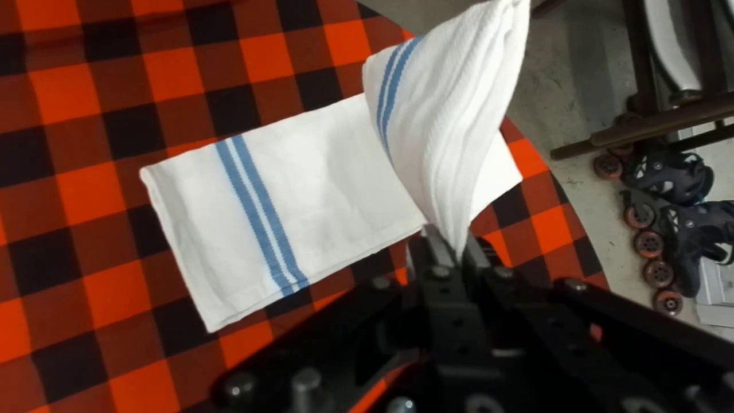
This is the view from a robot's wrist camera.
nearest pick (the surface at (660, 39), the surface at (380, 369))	The surface at (380, 369)
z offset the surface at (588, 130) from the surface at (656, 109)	13 inches
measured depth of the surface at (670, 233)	52 inches
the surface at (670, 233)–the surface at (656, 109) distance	19 inches
